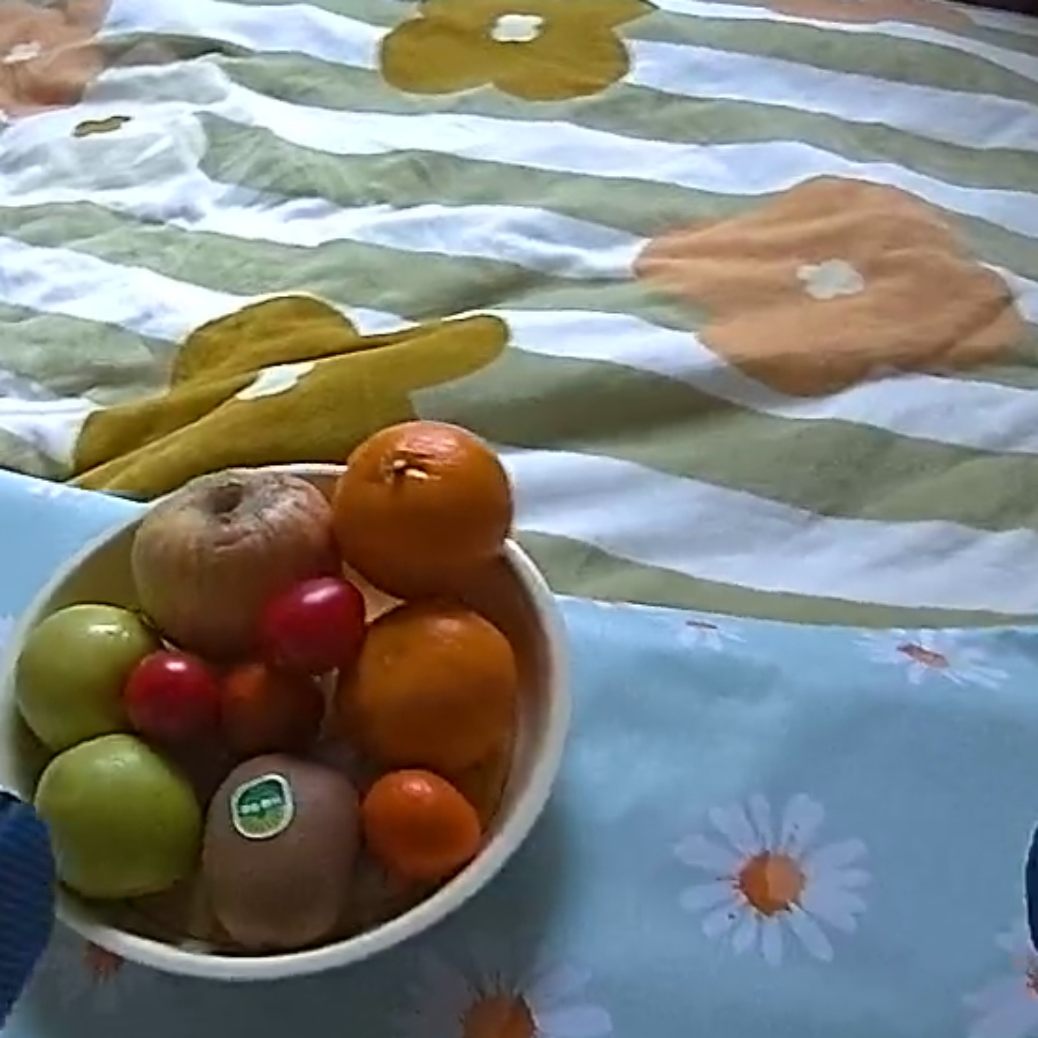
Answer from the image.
Q: From which side of the photo should a sideways-moving cover start so that the brownish apple stays visible longer than the small mandarin @ [425, 819], left or right?
A: right
Q: Which word wrongly describes where the brownish apple is relative to the small mandarin @ [425, 819], left or right?
A: right
Q: If the camera had to dodge the cream bowl @ [357, 926], which way should it dodge, left or right?
A: right
